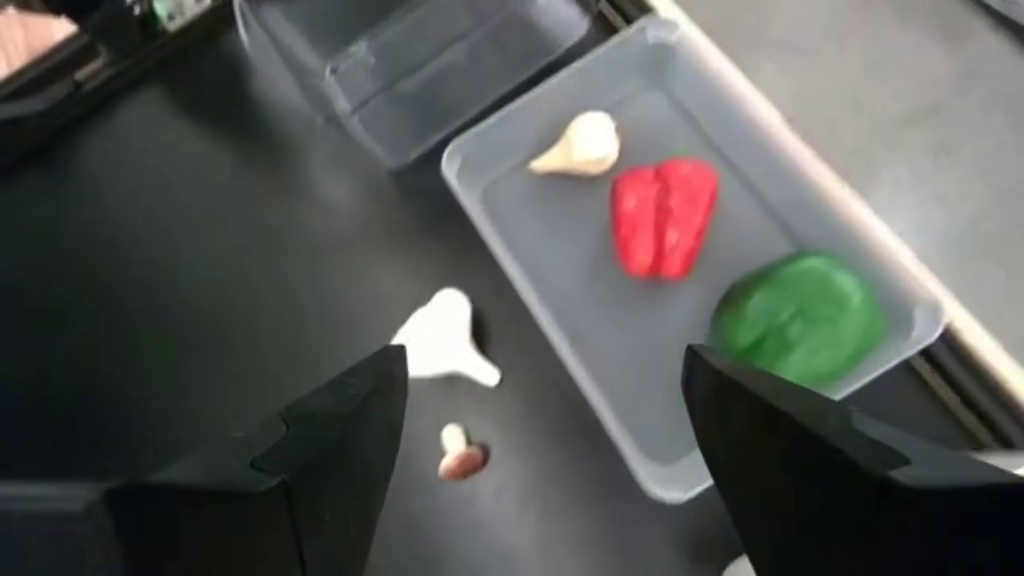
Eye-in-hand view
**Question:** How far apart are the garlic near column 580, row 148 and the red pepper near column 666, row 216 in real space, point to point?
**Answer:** My estimate is 85 mm.

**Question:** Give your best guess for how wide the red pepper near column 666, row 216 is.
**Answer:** The red pepper near column 666, row 216: about 58 mm.

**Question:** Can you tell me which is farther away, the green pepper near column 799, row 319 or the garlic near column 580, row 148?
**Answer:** The garlic.

